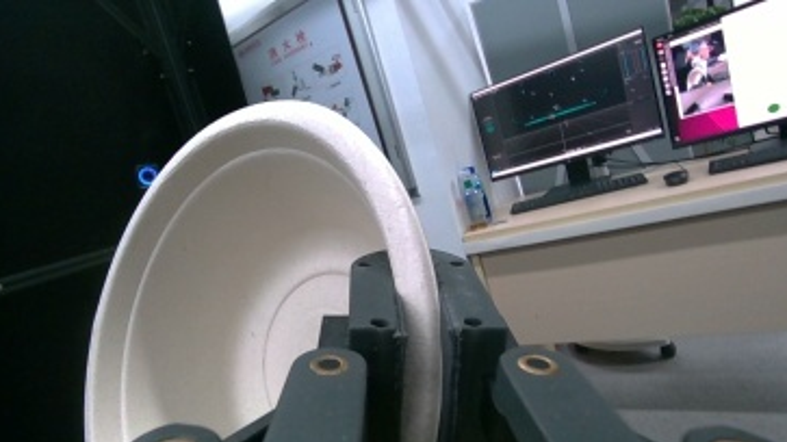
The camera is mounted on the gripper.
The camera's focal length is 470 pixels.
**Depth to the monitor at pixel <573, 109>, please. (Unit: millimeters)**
Roughly 1635 mm.

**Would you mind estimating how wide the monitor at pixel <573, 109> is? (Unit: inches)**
Roughly 14.3 in.

